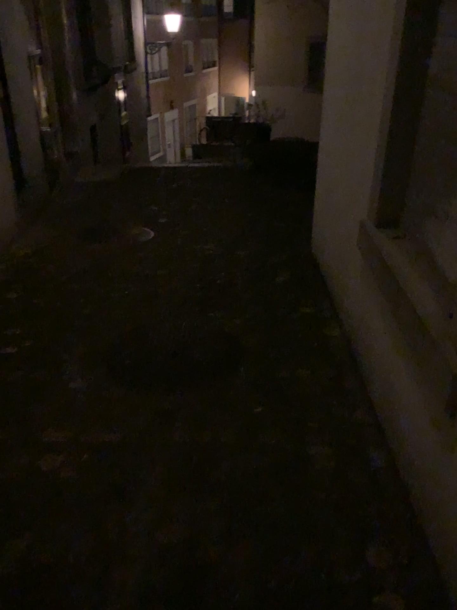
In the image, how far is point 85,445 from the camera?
1972 mm

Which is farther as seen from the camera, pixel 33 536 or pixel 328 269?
pixel 328 269

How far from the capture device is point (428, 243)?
5.96 feet

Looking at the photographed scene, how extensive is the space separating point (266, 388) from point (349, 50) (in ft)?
6.08

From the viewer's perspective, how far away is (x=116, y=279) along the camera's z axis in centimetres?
353

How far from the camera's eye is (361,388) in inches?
90.4

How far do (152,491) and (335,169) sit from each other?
2.14 meters

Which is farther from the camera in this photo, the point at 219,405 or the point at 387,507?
the point at 219,405

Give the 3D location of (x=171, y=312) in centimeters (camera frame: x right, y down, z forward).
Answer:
(-34, 8, 306)

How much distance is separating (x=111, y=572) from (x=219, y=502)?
1.32ft

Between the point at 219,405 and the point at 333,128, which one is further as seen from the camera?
the point at 333,128

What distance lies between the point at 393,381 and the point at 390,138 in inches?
38.4

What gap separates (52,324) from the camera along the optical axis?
9.45 ft

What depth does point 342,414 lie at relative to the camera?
2.15 meters

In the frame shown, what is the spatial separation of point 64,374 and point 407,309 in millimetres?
1632

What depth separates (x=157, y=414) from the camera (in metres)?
2.17

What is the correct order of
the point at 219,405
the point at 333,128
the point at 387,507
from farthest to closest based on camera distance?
1. the point at 333,128
2. the point at 219,405
3. the point at 387,507

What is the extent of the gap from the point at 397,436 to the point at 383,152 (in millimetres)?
1130

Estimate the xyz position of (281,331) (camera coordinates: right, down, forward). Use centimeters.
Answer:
(30, 19, 284)

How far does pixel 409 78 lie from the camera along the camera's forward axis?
1.92 m

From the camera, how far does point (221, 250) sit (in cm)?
418

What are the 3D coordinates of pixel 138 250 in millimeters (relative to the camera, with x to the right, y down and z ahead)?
(-737, -396, 4141)

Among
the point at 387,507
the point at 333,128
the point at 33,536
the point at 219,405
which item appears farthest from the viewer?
the point at 333,128
